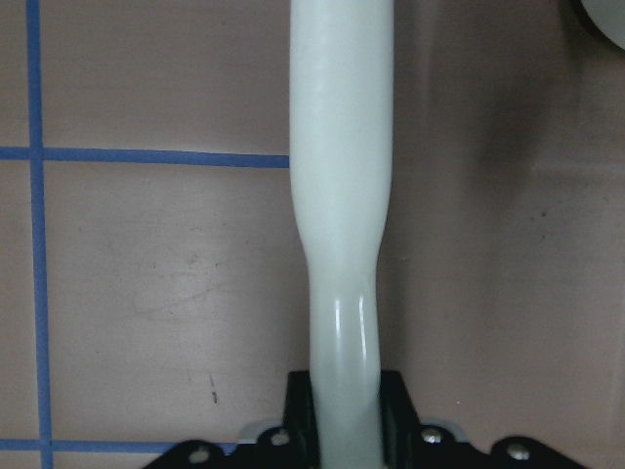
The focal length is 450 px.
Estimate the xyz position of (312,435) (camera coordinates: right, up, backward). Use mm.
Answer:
(-1, -54, -123)

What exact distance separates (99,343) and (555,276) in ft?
1.24

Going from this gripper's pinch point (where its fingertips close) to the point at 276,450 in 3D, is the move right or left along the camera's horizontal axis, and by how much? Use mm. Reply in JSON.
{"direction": "left", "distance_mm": 22}

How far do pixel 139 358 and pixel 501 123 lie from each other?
347 millimetres

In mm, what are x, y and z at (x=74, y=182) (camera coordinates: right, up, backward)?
(-187, 42, -352)

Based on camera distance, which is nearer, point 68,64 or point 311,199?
point 311,199

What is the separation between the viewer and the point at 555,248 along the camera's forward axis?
372mm

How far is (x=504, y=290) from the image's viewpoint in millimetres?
374

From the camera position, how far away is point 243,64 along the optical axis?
0.35 metres

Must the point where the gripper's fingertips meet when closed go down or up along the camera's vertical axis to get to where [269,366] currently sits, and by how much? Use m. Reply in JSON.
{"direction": "down", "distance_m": 0.050}

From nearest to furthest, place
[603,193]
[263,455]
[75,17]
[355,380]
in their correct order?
[263,455] < [355,380] < [75,17] < [603,193]

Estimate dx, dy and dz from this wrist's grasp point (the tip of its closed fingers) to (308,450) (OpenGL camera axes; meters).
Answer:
(-0.014, 0.006, 0.052)

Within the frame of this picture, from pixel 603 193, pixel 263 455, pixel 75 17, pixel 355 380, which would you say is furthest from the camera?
pixel 603 193

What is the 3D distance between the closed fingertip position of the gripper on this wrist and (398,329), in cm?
22.3

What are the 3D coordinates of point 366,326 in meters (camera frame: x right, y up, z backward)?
(0.018, -0.031, -0.157)

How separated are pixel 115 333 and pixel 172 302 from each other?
5.3 cm

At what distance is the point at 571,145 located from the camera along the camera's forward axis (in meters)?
0.36

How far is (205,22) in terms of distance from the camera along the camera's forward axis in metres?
0.34

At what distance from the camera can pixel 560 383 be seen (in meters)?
0.39

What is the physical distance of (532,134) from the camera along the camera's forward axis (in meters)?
0.36

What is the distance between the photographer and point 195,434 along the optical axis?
379mm

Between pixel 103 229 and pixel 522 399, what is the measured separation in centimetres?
37.4

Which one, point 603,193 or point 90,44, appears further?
point 603,193

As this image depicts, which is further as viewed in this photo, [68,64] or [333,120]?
[68,64]

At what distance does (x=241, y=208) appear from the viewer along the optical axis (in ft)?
1.18

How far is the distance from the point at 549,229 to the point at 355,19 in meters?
0.28

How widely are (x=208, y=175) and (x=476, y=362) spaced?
0.881ft
